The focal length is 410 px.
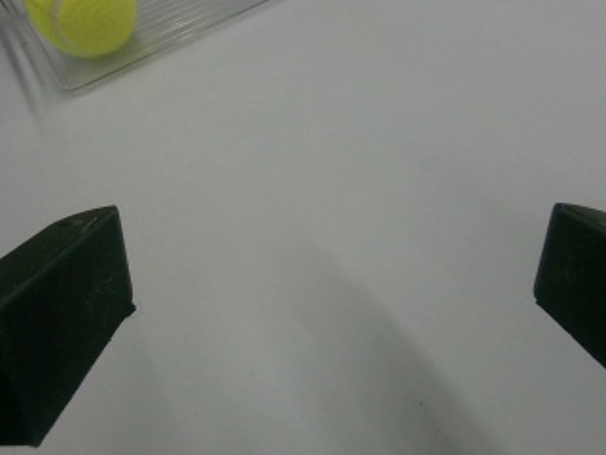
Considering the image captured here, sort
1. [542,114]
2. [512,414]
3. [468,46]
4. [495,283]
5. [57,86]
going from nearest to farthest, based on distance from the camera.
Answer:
[512,414], [495,283], [542,114], [468,46], [57,86]

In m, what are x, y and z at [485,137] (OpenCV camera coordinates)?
(0.092, -0.045, 0.208)

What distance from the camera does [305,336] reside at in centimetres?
16.0

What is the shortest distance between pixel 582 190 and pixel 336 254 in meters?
0.114

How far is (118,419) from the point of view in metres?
0.151

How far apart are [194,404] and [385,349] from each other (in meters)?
0.073

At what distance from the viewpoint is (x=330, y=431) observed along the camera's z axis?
0.459 feet

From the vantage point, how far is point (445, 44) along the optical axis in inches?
10.07

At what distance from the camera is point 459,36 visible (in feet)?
0.847

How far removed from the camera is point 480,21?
26.5 centimetres

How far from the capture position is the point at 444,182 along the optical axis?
0.194 m

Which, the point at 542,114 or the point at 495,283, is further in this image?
the point at 542,114

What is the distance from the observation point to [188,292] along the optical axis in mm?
178

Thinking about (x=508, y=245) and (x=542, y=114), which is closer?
(x=508, y=245)

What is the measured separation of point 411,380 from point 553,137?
142 mm

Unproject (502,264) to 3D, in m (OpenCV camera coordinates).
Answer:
(0.081, 0.015, 0.167)

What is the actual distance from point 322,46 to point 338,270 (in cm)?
16.8

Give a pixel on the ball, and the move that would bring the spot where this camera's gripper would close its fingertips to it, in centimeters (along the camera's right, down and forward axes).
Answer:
(88, 23), offset (-14.2, -13.2, 14.0)
